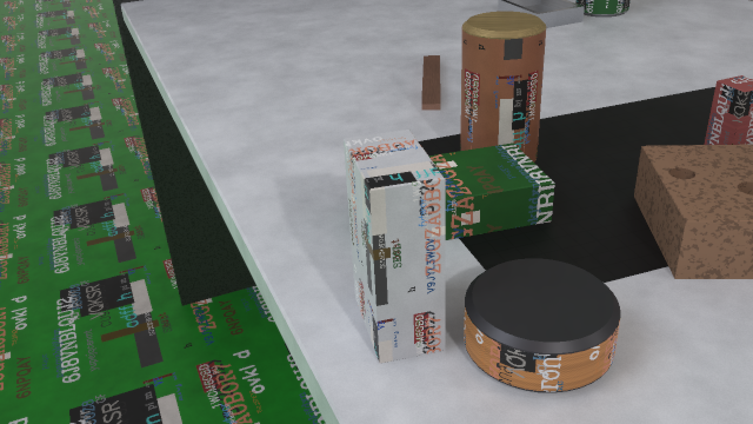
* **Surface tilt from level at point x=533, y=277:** 0°
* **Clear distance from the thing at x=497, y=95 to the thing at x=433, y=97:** 9.5 cm
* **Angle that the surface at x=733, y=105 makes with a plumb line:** 0°
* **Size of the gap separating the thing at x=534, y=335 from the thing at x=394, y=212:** 1.1 cm
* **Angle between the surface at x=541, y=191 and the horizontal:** 89°
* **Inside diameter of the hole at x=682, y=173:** 1.7 cm
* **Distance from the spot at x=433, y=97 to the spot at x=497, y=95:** 18.9 cm
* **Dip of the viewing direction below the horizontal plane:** 30°
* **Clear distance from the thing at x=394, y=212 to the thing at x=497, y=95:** 16.9 cm
